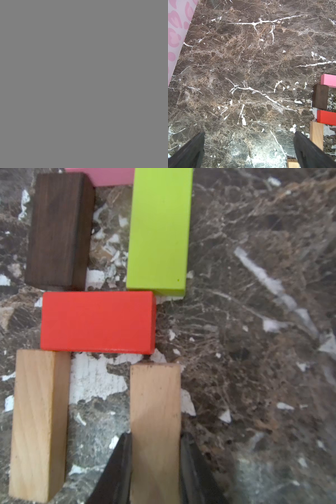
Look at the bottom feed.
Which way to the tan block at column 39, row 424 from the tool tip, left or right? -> left
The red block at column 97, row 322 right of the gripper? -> nope
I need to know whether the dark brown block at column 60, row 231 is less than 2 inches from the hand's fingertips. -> nope
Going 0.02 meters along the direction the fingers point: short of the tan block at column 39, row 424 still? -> nope
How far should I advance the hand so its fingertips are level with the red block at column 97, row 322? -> 2.7 centimeters
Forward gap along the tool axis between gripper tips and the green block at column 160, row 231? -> 4.4 centimeters
